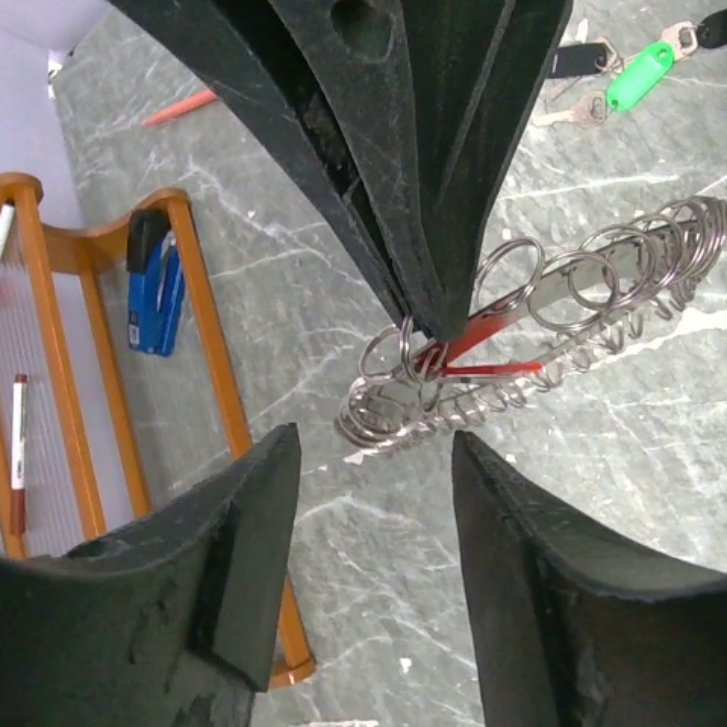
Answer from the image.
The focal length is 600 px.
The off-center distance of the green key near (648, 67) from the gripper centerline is 18 centimetres to the right.
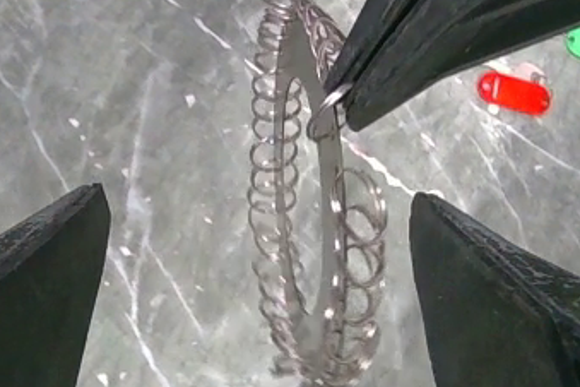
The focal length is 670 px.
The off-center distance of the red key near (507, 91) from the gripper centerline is 16 centimetres to the right.
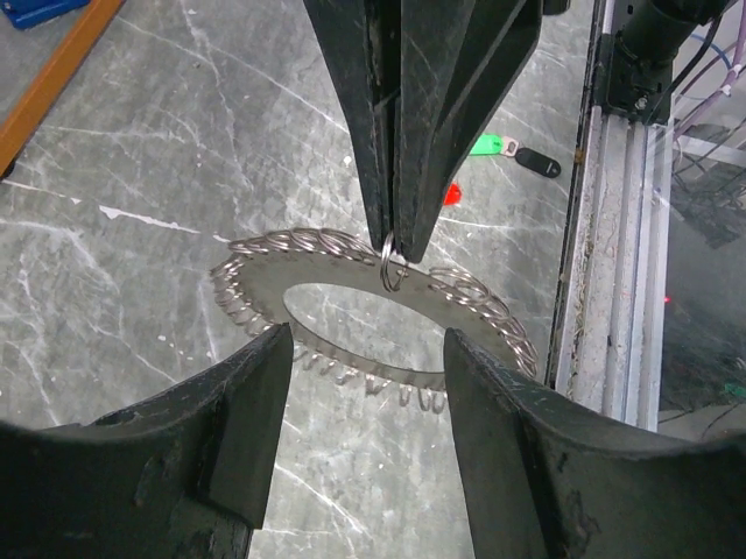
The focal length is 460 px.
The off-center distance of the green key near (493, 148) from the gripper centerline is 12 centimetres to the right.
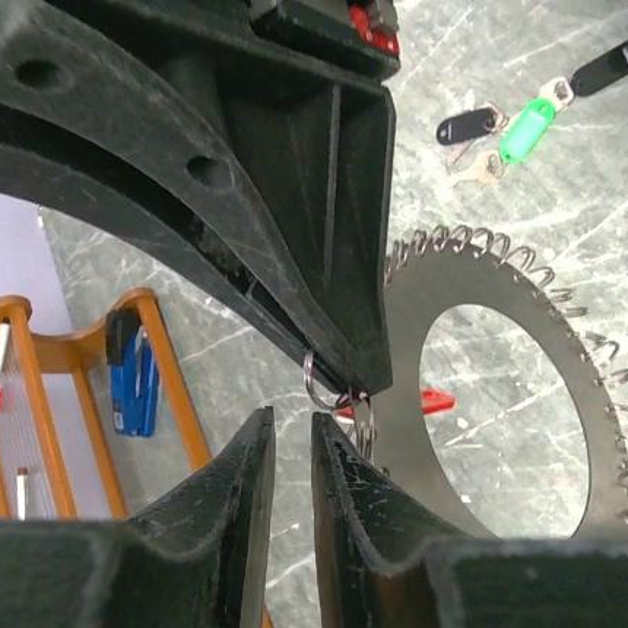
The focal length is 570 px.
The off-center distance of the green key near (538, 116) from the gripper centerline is 17 centimetres to the right.
